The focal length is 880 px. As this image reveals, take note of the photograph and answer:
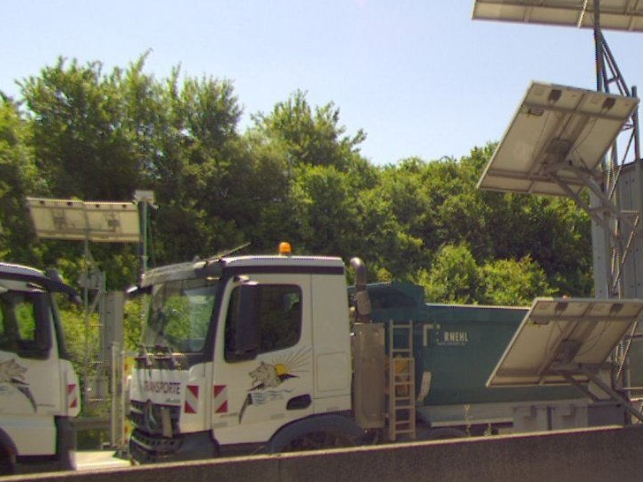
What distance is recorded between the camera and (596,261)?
1058cm

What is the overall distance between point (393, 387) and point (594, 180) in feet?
11.7

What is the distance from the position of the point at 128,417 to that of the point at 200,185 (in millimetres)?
27820

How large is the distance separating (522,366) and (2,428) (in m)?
6.15

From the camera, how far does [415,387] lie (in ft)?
35.5

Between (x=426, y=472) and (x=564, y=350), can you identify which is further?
(x=564, y=350)

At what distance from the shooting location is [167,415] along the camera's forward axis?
9.57 m

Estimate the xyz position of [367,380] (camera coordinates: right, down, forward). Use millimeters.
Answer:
(546, 1591, 10371)

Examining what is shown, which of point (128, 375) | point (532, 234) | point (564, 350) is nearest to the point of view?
point (564, 350)

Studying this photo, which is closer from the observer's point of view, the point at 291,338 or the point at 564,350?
the point at 564,350

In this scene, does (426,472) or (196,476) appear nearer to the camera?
(196,476)

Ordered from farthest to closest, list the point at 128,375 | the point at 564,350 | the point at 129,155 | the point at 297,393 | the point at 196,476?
the point at 129,155 > the point at 128,375 > the point at 297,393 > the point at 564,350 > the point at 196,476

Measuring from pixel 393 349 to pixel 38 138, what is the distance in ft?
97.4

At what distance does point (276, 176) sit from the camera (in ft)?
134

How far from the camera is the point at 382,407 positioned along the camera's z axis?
36.5 ft

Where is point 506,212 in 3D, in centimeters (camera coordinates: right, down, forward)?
(886, -139, 4167)

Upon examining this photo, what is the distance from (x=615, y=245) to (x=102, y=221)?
18576 millimetres

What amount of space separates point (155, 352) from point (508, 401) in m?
4.55

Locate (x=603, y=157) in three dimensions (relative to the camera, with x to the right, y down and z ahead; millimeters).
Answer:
(3237, -957, 9882)

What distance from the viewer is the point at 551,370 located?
954cm

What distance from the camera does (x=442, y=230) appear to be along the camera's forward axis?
42.3m

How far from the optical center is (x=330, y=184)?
4061 cm

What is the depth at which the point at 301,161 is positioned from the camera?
1726 inches
